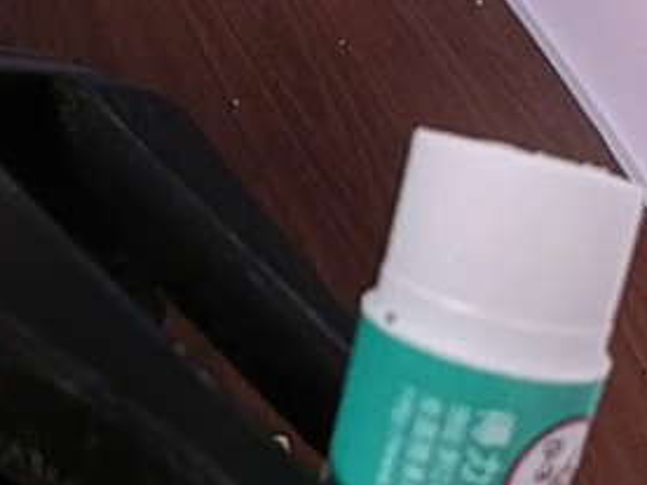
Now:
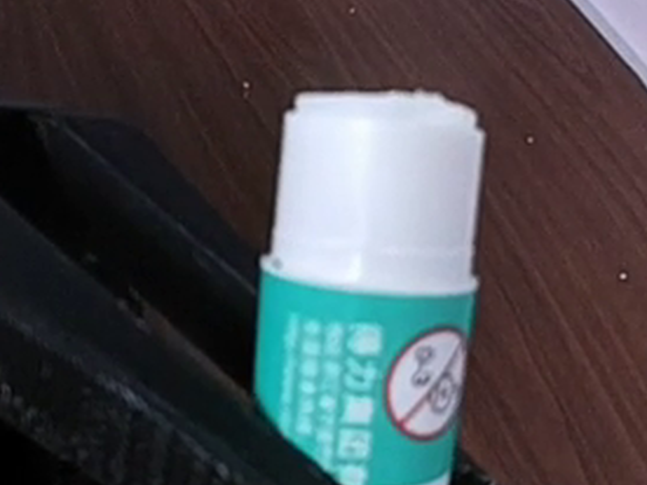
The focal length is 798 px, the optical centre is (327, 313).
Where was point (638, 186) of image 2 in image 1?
hidden
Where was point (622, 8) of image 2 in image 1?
[593, 69]
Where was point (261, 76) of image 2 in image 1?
[251, 96]
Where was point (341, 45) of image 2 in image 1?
[328, 75]
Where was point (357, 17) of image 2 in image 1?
[345, 49]
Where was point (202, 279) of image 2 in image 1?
moved
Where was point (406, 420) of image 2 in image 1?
moved
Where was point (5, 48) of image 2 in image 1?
[7, 35]
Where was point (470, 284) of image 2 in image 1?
moved
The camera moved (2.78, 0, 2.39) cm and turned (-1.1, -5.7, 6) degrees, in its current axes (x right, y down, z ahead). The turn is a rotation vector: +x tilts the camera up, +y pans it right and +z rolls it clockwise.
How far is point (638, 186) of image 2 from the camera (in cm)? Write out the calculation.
Match in image 1: hidden, so can't triangulate
Estimated depth ≈ 51.0 cm
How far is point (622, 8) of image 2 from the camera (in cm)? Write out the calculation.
Match in image 1: (593, 69)
Lens distortion: too large to triangulate
Estimated depth ≈ 59.0 cm
